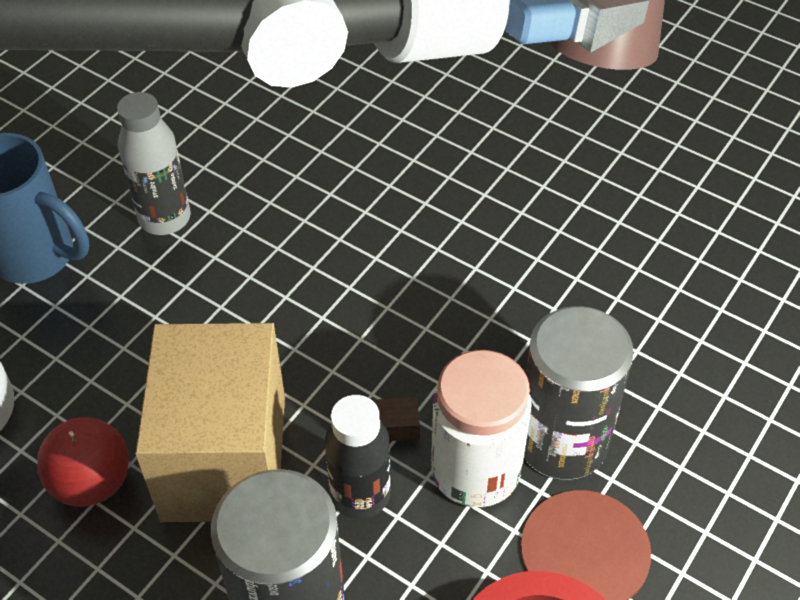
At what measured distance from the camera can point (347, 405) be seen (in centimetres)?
74.9

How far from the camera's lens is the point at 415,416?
839 millimetres

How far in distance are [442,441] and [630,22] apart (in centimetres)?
29.4

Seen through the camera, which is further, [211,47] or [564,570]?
[564,570]

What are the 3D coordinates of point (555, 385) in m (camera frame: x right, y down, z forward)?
(0.098, 0.054, 0.741)

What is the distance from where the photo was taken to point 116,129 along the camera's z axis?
1045 mm

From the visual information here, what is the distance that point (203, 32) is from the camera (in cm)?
65.6

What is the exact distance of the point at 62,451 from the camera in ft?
2.567

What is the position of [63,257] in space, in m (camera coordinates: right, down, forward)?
(-0.269, -0.034, 0.944)

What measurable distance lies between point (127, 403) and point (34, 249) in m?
0.148

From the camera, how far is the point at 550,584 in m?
0.731

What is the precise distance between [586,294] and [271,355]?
10.97 inches

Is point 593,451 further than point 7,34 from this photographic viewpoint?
Yes

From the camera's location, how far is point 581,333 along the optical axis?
2.483 feet

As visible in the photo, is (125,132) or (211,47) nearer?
(211,47)

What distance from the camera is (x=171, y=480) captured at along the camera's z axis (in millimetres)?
764

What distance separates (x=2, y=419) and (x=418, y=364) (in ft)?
1.002

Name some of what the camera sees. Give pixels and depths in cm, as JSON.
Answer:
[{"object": "box", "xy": [208, 414], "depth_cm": 75.3}, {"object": "can", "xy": [575, 390], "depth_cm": 73.6}]
